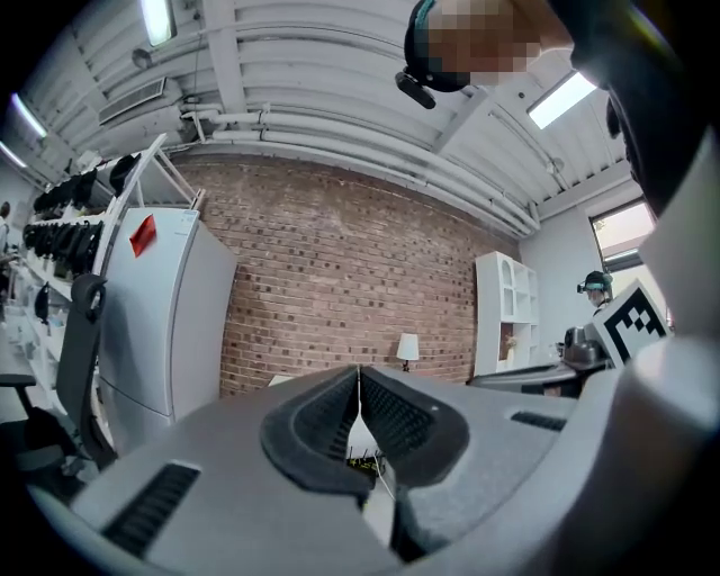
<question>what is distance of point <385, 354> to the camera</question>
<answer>125.7 cm</answer>
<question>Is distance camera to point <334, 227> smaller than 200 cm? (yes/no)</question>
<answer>yes</answer>
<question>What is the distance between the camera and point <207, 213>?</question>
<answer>102.6 cm</answer>
